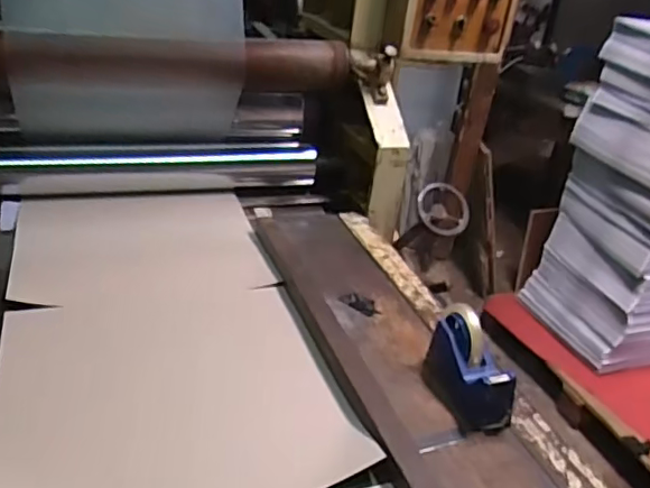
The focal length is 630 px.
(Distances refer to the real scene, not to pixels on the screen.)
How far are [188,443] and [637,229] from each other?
1707 millimetres

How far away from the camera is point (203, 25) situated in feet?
4.119

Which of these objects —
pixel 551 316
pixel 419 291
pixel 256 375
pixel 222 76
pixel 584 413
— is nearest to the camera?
pixel 256 375

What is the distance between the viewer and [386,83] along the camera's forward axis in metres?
1.426

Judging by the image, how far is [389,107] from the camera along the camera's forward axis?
1.447m

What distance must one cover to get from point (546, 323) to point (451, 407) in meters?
1.712

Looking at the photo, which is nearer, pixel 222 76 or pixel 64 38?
pixel 64 38

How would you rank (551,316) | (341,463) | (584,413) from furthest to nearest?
(551,316) > (584,413) > (341,463)

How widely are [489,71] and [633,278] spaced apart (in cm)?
92.4

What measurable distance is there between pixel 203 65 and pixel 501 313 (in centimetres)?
161.7

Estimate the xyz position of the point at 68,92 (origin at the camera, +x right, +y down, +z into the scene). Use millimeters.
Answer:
(-513, -303, 1267)

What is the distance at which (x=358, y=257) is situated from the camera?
125.9cm

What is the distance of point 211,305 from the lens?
1.074m

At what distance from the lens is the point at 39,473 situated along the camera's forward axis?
0.734m

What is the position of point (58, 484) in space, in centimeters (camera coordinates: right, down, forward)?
(-30.7, 27.7, 73.0)

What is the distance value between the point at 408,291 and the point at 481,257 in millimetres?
1612

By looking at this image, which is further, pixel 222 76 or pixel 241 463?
pixel 222 76

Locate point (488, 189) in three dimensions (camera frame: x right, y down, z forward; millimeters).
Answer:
(661, -222, 2543)

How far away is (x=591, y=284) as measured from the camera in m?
2.239

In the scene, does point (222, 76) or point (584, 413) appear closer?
point (222, 76)

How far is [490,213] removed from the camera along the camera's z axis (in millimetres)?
2626

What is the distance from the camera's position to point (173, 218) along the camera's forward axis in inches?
53.32

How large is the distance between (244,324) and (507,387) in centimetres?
42.4
